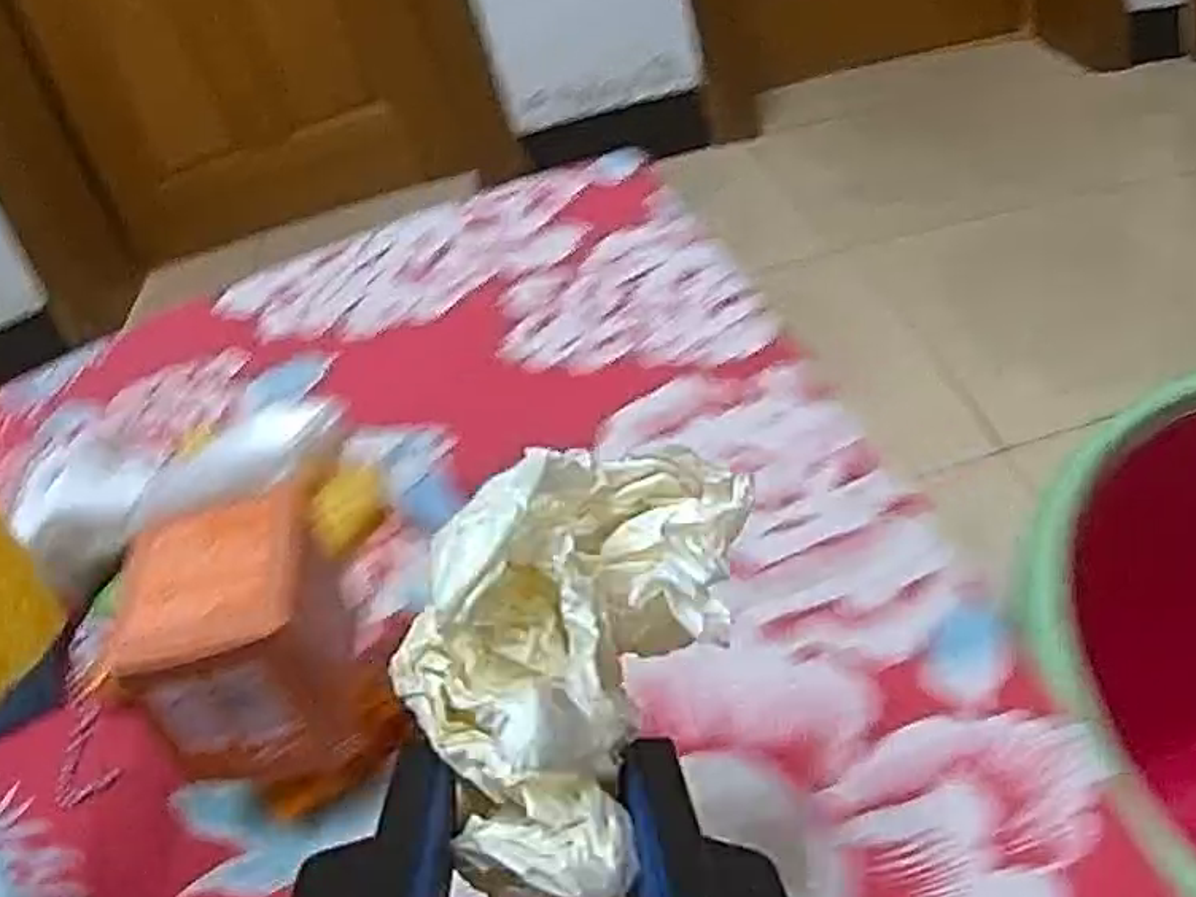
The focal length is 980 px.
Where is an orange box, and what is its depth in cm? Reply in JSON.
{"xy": [229, 625], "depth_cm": 18.7}
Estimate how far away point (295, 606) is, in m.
0.192
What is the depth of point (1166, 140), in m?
1.388
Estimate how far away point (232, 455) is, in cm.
28.2
